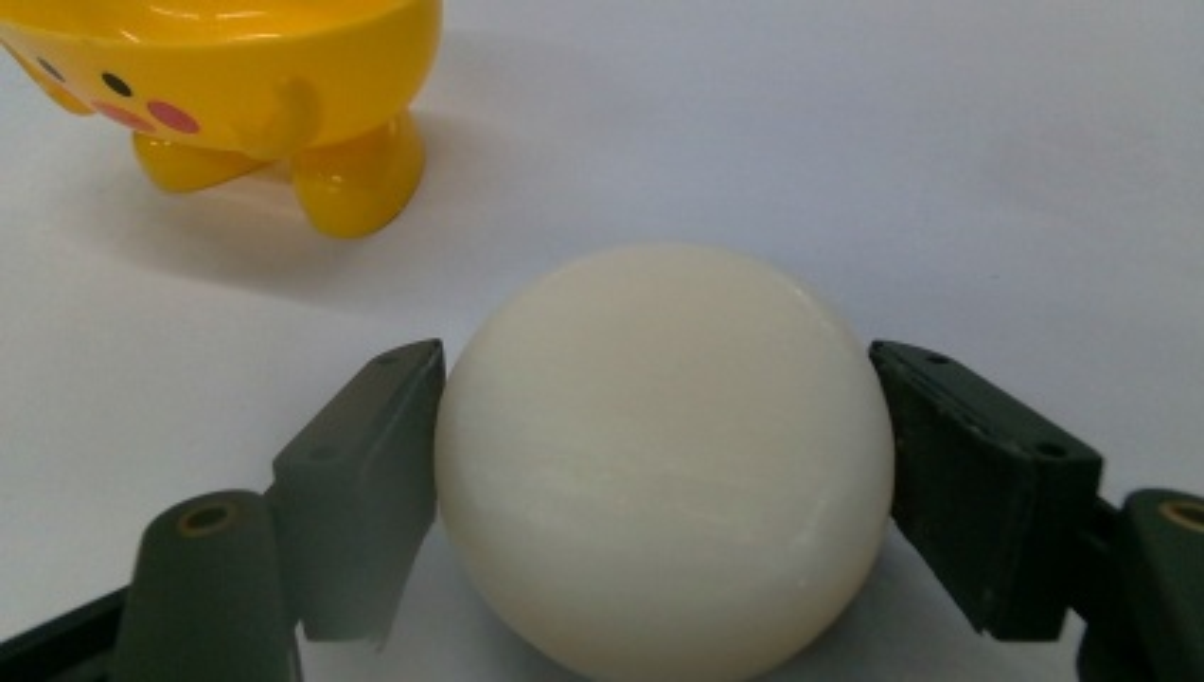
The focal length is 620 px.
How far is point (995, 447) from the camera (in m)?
0.067
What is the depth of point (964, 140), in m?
0.166
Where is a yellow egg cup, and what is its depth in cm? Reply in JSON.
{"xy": [248, 83], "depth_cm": 12.1}
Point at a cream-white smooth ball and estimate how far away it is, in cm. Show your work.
Pixel: (665, 456)
Endpoints: (438, 463), (890, 463)
Apparent size = 890 − 438 = 452 px
Real size ≈ 5.5 cm
Depth = focal length × real size ÷ apparent size = 620 × 5.5 ÷ 452 = 7.5 cm
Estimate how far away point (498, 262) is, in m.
0.154
